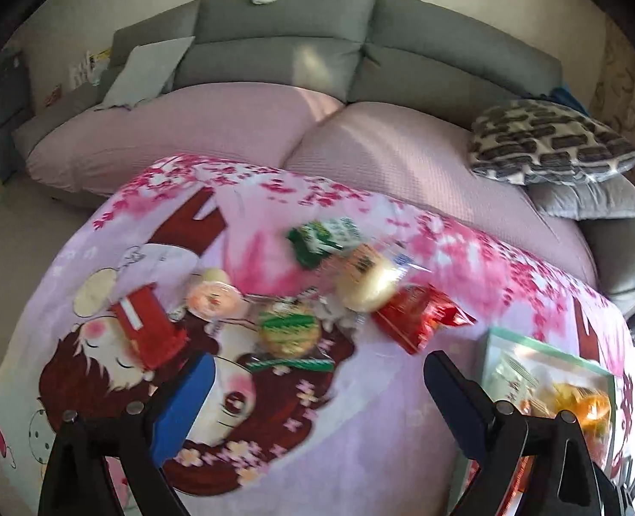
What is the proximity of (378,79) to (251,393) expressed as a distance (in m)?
0.911

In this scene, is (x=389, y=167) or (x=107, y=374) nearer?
(x=107, y=374)

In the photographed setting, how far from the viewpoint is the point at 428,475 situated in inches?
5.64

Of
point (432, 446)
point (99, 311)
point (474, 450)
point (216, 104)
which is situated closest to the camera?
point (474, 450)

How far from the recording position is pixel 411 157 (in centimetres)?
43.4

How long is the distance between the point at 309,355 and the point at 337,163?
33.0 cm

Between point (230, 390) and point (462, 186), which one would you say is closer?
point (230, 390)

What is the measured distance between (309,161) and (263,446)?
0.420 meters

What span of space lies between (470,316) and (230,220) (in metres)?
0.274

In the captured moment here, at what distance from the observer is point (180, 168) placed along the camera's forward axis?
1.195ft

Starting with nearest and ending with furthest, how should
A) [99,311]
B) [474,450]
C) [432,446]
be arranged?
[474,450], [432,446], [99,311]

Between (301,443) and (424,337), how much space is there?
0.415ft

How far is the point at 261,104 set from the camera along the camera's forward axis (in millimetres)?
611

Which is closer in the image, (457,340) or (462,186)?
(457,340)

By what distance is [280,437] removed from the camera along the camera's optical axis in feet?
0.534

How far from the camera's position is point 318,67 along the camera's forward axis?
714 mm

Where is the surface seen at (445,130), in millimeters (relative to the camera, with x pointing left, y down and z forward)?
(-338, -346, 581)

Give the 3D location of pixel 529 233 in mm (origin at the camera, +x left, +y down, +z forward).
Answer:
(-380, -53, 357)

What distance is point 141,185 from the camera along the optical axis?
12.75 inches

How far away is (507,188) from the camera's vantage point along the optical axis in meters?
0.414

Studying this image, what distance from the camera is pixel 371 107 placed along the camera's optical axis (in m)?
0.678

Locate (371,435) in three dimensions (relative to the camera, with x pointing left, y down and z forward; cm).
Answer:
(-4.3, 13.7, 16.8)

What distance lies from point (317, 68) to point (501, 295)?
0.849 meters
